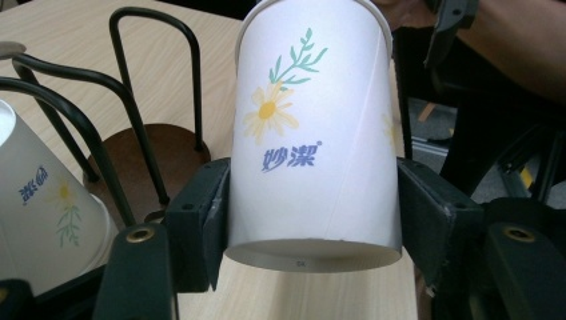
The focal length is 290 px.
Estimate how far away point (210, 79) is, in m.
0.38
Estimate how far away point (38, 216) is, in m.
0.12
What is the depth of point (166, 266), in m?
0.06
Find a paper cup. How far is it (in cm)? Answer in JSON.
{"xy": [313, 220], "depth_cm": 6.7}
